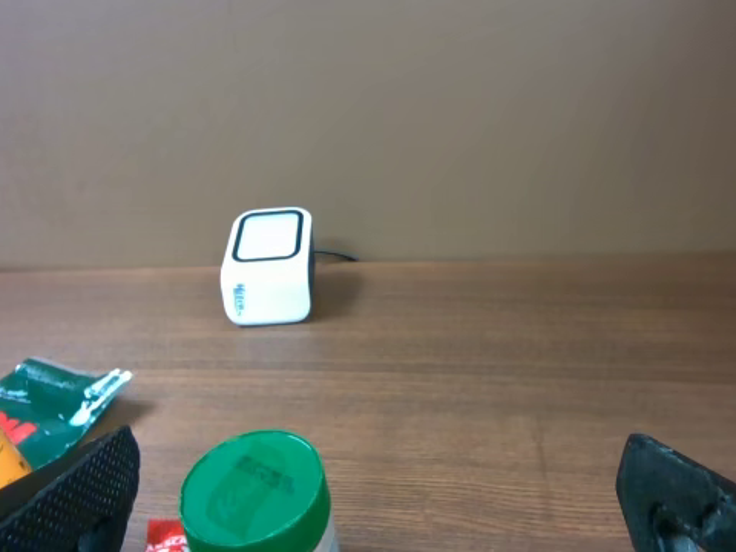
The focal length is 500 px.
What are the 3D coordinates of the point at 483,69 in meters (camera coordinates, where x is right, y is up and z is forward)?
(0.124, 0.221, 0.528)

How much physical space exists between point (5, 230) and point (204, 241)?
0.939ft

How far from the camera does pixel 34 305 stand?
606 millimetres

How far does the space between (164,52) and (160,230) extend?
22.2cm

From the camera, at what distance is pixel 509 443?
1.120 feet

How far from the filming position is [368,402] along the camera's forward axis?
1.295 feet

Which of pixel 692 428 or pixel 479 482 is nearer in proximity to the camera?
pixel 479 482

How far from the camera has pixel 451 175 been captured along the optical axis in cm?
58.5

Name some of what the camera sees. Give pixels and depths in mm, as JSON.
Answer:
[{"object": "scanner", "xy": [270, 269], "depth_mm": 500}]

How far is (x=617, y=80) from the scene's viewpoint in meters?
0.516

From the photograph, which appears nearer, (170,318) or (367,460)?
(367,460)

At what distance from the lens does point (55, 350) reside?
507 mm

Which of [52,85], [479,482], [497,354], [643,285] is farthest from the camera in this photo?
[52,85]

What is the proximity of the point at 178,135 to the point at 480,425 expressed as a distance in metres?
0.480

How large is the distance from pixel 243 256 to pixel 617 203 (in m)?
0.431

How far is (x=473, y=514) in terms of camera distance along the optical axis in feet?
0.965

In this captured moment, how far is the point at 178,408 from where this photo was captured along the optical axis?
407 mm

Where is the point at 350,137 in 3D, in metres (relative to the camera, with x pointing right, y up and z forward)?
(-0.020, 0.161, 0.577)
